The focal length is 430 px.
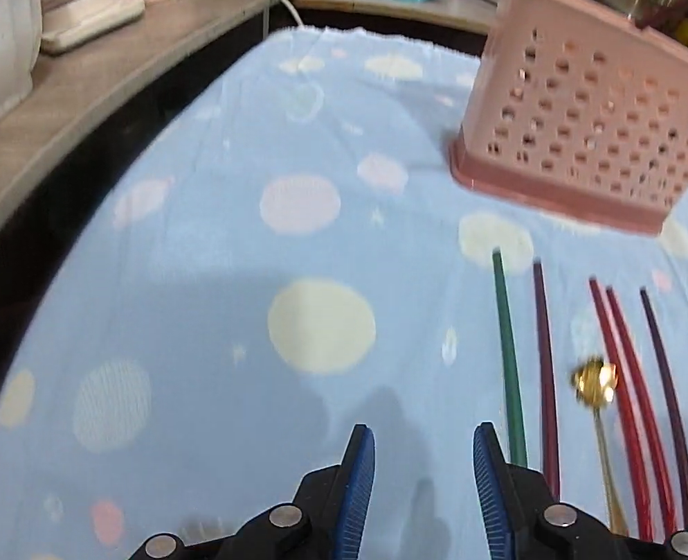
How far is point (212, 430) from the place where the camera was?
0.173 meters

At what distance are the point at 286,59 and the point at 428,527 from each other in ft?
1.395

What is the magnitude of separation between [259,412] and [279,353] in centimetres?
3.1

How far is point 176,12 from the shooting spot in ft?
1.463

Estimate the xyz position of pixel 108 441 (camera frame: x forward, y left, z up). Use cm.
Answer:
(16.6, 11.3, -6.9)

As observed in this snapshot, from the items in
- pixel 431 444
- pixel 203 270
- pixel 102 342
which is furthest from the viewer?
pixel 203 270

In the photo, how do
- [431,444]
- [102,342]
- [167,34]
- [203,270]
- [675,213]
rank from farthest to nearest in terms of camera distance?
[167,34] → [675,213] → [203,270] → [102,342] → [431,444]

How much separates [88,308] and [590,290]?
29.7cm

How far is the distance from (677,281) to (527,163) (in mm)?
144

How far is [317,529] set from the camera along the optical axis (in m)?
0.074

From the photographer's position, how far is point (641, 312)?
0.723 feet

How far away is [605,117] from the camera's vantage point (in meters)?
0.214

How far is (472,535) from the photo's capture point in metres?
0.146

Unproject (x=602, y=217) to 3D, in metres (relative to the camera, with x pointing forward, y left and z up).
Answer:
(0.272, -0.189, 0.051)

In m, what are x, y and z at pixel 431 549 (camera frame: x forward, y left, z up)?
(0.143, -0.031, -0.107)

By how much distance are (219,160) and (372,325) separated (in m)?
0.166

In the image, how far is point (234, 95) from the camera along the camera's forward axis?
34.7 centimetres

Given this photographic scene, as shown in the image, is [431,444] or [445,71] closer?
[431,444]

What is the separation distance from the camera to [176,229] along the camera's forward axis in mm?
244

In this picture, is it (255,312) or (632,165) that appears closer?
(255,312)

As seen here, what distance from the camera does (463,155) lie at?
0.912 ft

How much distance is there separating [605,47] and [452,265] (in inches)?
6.28

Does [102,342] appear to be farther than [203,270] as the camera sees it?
No
